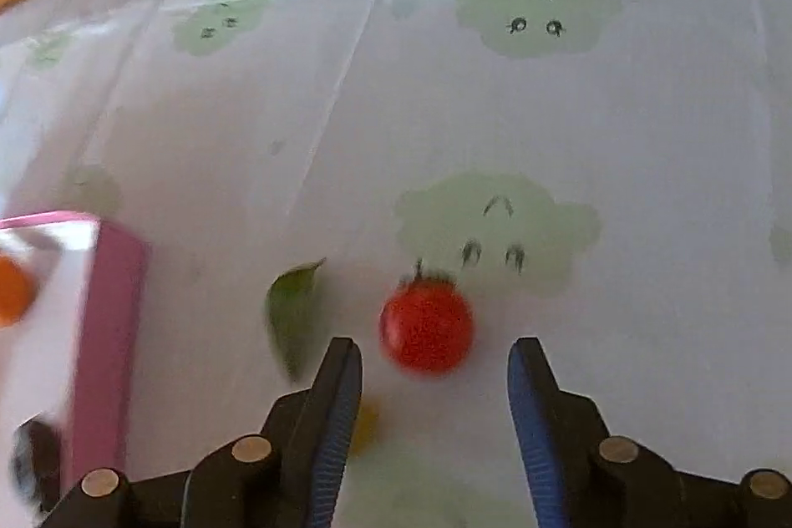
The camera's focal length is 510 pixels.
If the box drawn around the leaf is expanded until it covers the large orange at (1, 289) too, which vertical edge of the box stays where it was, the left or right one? right
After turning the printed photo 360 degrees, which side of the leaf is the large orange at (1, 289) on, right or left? left
